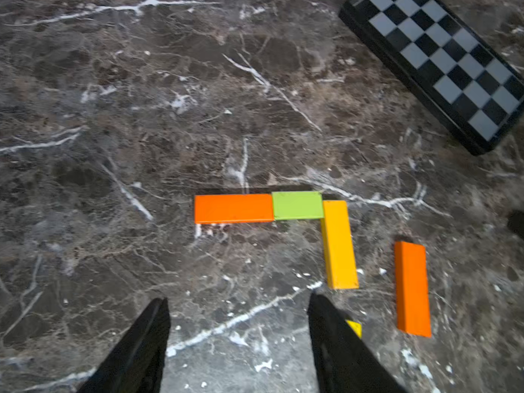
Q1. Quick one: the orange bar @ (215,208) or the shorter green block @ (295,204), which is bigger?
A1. The orange bar

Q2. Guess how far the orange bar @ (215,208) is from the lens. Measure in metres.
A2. 0.283 metres

